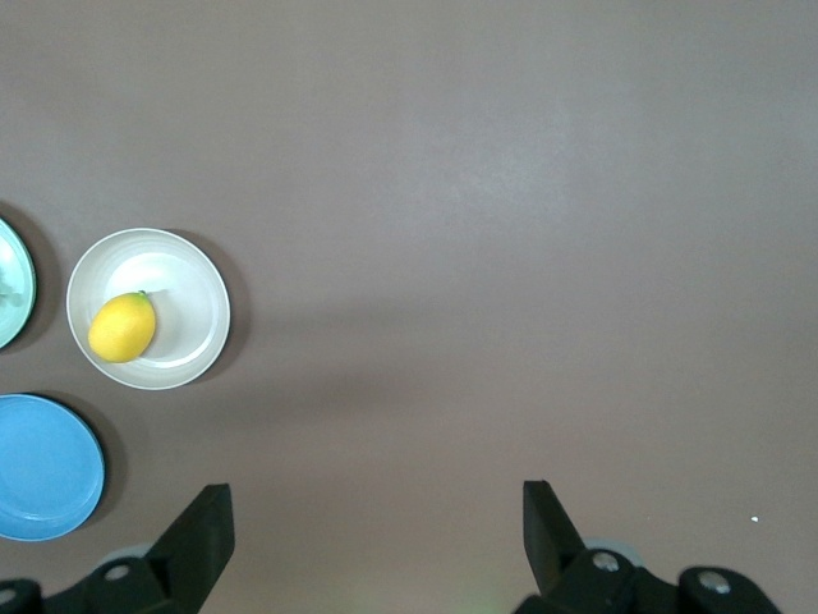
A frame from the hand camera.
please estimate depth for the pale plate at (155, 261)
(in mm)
605 millimetres
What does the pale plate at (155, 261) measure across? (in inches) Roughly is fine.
8 inches
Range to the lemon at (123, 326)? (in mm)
550 millimetres
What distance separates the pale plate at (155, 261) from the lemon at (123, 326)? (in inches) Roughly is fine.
4 inches
